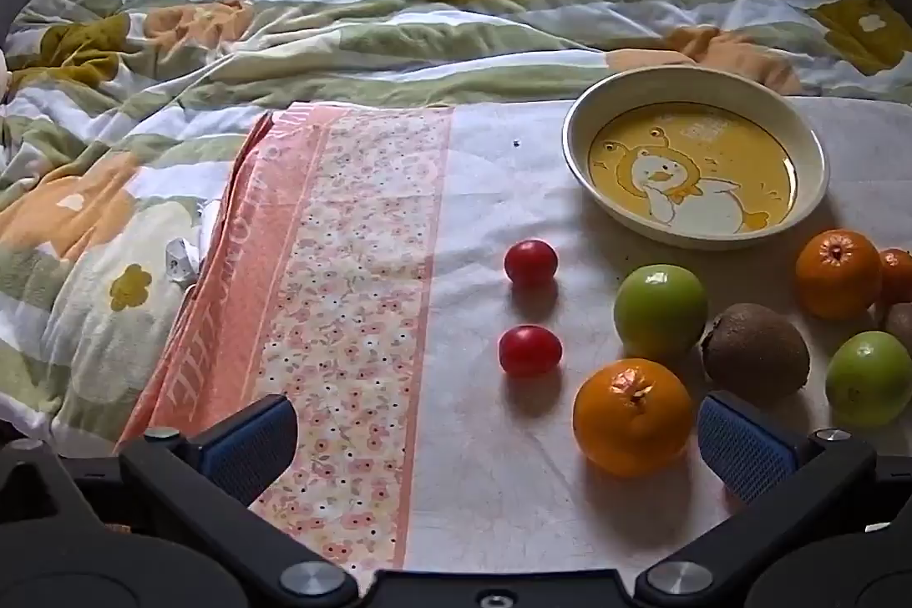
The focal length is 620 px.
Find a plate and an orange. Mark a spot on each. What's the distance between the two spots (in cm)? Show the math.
Plate: at (695, 155), depth ~ 46.8 cm
Orange: at (632, 417), depth ~ 29.0 cm
Offset across the image ~ 18.2 cm
Depth offset = 46.8 - 29.0 = 17.8 cm
Total distance = sqrt(offset across the image**2 + depth offset**2) = sqrt(18.2**2 + 17.8**2) = 25.5 cm
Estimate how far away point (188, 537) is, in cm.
6.9
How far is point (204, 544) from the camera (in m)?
0.07
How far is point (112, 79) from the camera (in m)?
0.97
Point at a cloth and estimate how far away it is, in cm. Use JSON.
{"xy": [883, 179], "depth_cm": 44.3}
